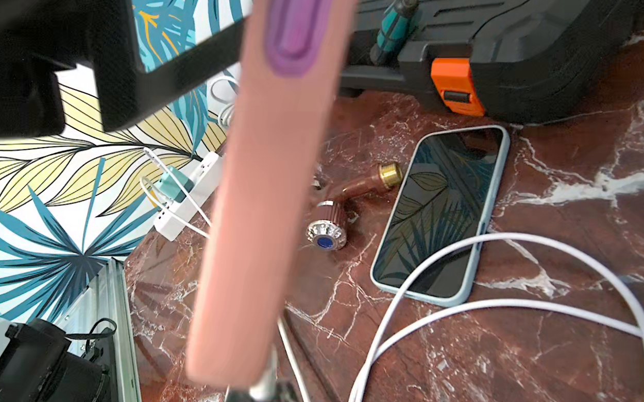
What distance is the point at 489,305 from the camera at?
about 25.1 cm

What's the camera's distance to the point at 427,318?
about 26.6 cm

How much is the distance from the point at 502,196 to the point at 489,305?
about 8.3 cm

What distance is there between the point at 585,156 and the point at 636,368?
about 13.3 cm

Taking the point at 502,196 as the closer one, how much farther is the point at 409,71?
about 5.3 cm

